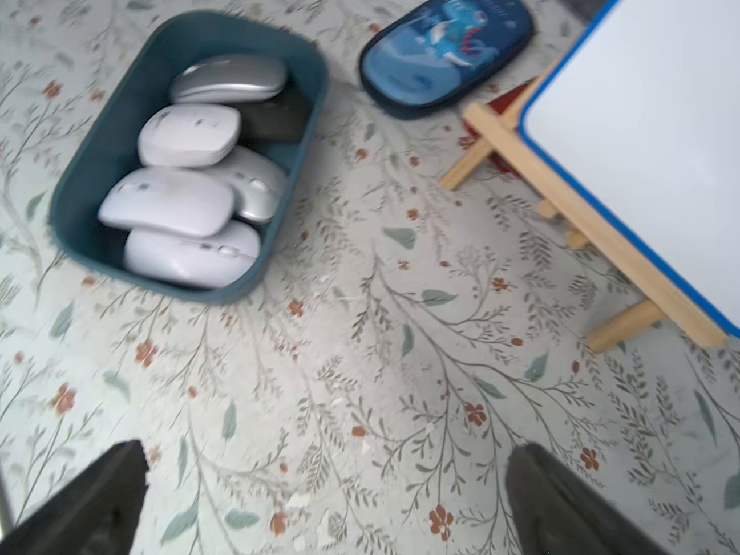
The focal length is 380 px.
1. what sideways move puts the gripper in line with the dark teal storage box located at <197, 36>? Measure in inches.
5.1 to the left
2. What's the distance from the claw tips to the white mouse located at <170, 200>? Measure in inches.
10.1
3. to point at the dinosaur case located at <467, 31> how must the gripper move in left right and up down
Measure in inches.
5.5 to the right; 3.7 up
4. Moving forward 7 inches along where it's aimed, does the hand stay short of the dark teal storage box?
yes
